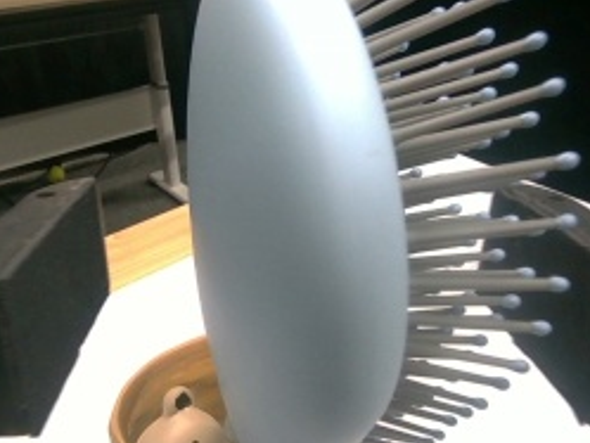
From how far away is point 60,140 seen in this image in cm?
155.8

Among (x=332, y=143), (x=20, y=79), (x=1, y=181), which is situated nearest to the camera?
(x=332, y=143)

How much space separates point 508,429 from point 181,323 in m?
0.20

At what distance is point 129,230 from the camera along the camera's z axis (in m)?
0.44

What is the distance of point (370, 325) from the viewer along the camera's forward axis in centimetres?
7.1

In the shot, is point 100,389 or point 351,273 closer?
point 351,273

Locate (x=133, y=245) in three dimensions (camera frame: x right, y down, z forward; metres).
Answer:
(-0.134, 0.020, 0.417)

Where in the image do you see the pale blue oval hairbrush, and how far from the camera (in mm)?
(299, 233), 72 mm

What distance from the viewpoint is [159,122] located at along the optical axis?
1678mm

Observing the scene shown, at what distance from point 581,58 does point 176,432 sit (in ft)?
3.85

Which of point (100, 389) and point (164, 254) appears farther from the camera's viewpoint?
point (164, 254)

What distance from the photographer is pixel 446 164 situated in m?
0.51

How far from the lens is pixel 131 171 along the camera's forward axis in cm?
198.9

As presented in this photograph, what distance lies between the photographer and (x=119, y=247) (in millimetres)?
413

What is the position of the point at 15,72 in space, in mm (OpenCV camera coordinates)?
(-862, -459, 1545)

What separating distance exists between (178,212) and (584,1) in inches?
38.41

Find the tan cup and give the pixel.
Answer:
[157, 406]

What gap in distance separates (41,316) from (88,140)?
1678 mm

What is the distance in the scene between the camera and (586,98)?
1.08 metres
